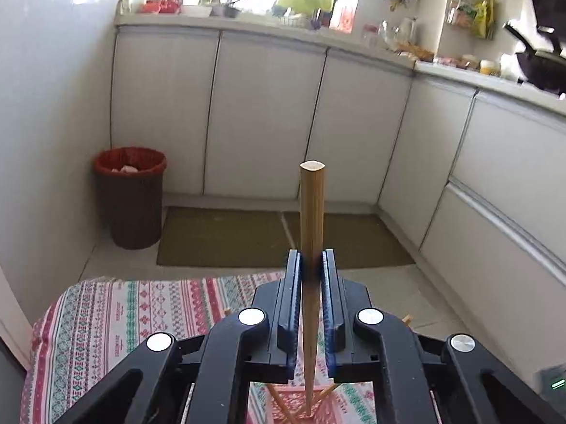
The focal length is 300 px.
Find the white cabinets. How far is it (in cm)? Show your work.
Pixel: (265, 113)
Endpoints: (210, 111), (310, 127)
Apparent span = √((310 - 210)² + (127 - 111)²) = 101 px
Real span ≈ 39.9 cm
Distance from the camera = focal length × real span / apparent span = 300 × 39.9 / 101 = 118.5 cm
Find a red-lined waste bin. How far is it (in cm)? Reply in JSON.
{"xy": [130, 200], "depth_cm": 82.4}
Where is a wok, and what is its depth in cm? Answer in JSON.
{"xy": [550, 70], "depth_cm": 71.7}
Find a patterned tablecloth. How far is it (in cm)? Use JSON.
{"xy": [121, 330], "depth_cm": 36.9}
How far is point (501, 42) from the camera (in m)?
1.243
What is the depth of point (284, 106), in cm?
111.6
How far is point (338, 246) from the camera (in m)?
1.202
